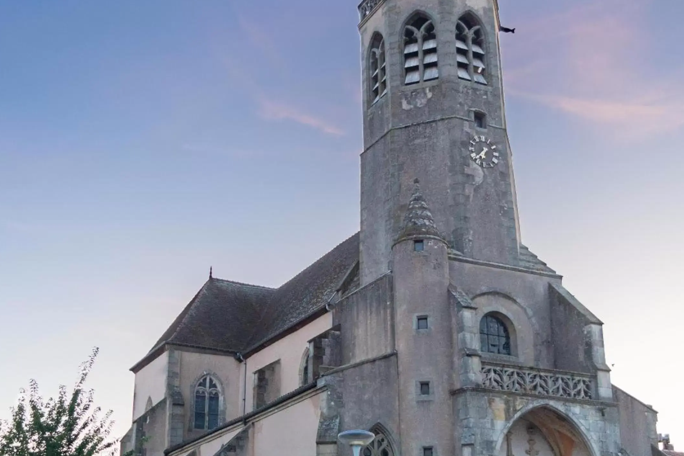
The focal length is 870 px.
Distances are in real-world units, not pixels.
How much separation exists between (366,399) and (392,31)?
38.2ft

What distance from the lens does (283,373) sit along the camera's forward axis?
2820 cm

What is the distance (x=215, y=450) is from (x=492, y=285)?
32.0ft

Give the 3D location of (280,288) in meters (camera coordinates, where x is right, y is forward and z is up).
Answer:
(-2.49, 35.10, -2.48)

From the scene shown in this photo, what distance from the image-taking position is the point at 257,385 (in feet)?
94.1

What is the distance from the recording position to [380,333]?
2222cm

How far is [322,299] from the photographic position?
88.8 ft

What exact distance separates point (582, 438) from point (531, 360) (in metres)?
2.58

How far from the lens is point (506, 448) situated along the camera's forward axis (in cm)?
2166

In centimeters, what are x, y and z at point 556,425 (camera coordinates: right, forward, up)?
(534, 2184, -494)

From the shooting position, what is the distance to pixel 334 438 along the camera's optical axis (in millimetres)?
19953

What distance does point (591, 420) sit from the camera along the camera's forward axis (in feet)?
70.5

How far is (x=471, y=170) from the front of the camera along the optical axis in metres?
24.5

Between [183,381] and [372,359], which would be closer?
[372,359]

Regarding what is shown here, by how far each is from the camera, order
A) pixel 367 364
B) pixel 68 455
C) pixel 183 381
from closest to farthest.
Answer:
pixel 68 455, pixel 367 364, pixel 183 381

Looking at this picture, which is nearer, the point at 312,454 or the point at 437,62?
the point at 312,454

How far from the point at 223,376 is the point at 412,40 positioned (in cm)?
1372

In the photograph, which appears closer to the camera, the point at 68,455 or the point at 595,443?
the point at 68,455

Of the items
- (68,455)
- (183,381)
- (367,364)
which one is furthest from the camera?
(183,381)

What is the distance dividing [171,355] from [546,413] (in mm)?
14263

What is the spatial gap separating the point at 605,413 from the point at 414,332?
5.15 metres

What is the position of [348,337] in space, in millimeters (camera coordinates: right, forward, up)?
(182, 23058, -2926)

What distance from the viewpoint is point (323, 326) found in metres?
25.9
